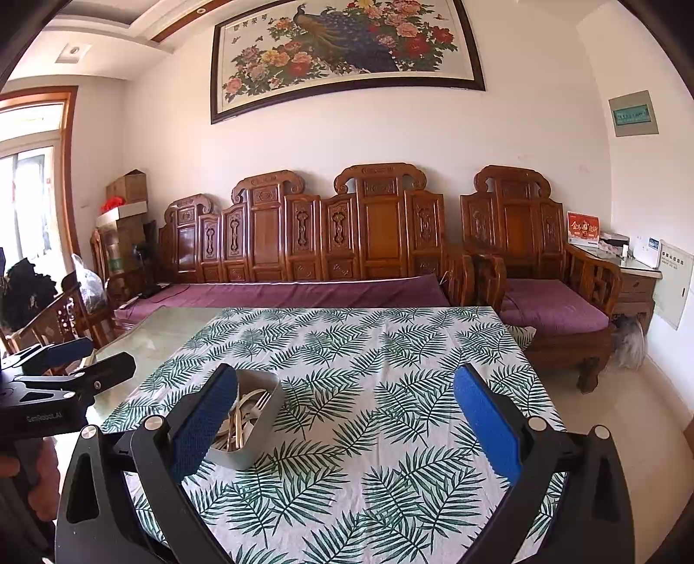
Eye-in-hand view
distance camera point (445, 198)
Answer:
1.40 m
What's the depth to point (356, 78)?
Answer:
1.22 m
How far apart are point (529, 185) and point (525, 138) in real space, point to point?
Answer:
0.31 m
What's the distance to point (525, 138) from the camera position?
Answer:
1.15 m
What is the distance between point (445, 198) and point (356, 78), measured point to point?
Answer:
0.92 m
Report the depth value at point (529, 185).
Answer:
1.21 m
